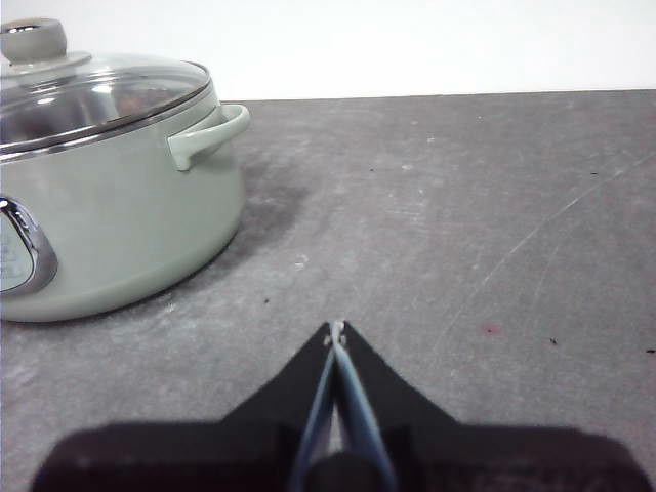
### Distance between the spot at 615,335 and the spot at 80,463 please
A. 81.8 in
B. 22.8 in
C. 43.2 in
D. 12.0 in
D

### Distance between the spot at 501,117 and the spot at 474,336 please
A. 9.5 in
B. 16.5 in
C. 5.4 in
B

### Distance between the spot at 9,276 and the spot at 475,256 please
A. 12.7 in
B. 6.3 in
A

### How far away does the spot at 475,256 sit from the point where this was shot?
A. 14.4 in
B. 23.6 in
C. 64.0 in
D. 38.9 in
A

### Which object lies further away from the lens, the spot at 80,463 or the spot at 9,276?
A. the spot at 80,463
B. the spot at 9,276
B

### Pick the nearer of the spot at 501,117 and the spot at 474,336.
A. the spot at 474,336
B. the spot at 501,117
A

### 7.3 in: is the spot at 615,335 farther than that from the camera?
A. No
B. Yes
B

